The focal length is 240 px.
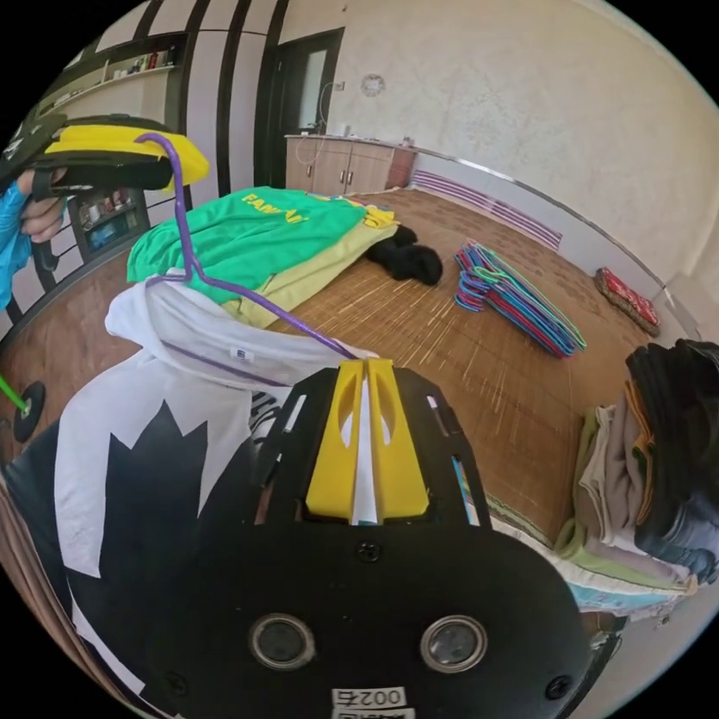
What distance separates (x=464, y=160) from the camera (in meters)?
1.667

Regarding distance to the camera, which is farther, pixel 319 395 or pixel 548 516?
pixel 548 516

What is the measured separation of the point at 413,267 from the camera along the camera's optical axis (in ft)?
2.122

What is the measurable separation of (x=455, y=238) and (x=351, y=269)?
2.455 feet

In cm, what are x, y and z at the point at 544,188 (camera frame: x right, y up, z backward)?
(159.7, 150.7, -139.1)

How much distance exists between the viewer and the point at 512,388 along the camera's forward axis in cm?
45.2

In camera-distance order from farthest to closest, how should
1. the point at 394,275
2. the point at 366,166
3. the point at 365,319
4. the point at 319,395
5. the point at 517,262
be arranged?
the point at 366,166
the point at 517,262
the point at 394,275
the point at 365,319
the point at 319,395

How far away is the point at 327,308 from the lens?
0.523m

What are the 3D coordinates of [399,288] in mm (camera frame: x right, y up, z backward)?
(108, 191, -630)

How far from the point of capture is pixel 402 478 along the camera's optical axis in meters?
0.065

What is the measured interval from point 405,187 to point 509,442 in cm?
253.4

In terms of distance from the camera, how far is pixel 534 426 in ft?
1.294

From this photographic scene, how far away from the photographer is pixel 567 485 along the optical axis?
1.031ft

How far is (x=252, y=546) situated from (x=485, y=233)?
5.881 feet

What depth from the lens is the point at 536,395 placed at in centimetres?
45.2

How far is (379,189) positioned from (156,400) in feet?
7.627

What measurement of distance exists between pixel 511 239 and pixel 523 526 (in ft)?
6.012

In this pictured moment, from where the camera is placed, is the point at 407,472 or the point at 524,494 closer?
the point at 407,472

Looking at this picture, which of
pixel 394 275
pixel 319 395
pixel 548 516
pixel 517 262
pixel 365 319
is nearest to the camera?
pixel 319 395

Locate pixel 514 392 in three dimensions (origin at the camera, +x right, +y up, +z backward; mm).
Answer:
(329, -69, -446)

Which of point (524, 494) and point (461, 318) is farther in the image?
point (461, 318)

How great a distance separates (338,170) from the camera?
1.952 metres

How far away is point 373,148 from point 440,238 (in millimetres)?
1464
